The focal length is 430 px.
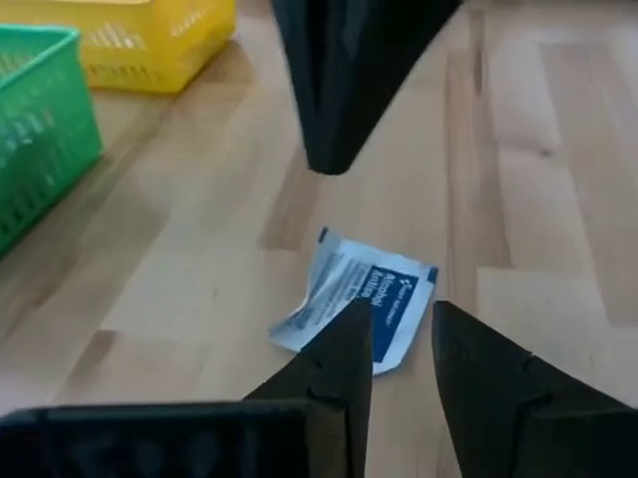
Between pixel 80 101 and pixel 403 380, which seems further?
pixel 80 101

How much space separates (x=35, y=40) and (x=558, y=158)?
0.243 metres

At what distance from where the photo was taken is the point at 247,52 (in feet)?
0.981

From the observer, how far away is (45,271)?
0.183 meters

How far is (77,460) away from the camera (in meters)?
0.039

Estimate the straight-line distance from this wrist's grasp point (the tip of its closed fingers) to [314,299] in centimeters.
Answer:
5.5

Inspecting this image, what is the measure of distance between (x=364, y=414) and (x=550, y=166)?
0.161 m

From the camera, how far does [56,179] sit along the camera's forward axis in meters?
0.207

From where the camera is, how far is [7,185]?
18.2cm

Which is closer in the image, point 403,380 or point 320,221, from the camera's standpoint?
point 403,380

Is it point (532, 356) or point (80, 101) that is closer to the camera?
point (532, 356)

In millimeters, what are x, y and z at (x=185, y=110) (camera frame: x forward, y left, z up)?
(256, 75, 73)

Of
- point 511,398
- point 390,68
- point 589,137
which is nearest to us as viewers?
point 511,398

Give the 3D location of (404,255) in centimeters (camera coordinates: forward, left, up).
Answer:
(16.5, -3.4, -0.6)

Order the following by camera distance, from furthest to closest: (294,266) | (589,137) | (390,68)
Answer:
1. (589,137)
2. (294,266)
3. (390,68)

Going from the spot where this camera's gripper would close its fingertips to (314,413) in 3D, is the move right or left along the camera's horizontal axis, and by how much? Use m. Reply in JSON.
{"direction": "left", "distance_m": 0.022}

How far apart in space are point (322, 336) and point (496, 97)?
205mm

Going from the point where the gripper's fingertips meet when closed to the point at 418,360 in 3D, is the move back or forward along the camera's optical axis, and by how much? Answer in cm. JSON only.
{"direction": "forward", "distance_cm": 2.8}

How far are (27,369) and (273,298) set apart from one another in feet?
0.274

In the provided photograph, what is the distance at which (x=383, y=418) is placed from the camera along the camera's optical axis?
125 mm

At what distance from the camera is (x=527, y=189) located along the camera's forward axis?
182mm

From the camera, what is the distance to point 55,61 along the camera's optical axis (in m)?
0.186

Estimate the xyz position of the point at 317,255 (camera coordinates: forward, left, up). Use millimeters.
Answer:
(171, 0, -7)

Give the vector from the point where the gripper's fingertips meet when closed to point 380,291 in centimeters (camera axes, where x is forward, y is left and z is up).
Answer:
(4.8, -0.1, 0.1)

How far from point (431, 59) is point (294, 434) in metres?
0.279

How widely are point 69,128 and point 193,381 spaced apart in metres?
0.135

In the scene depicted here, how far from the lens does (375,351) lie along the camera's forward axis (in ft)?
0.459
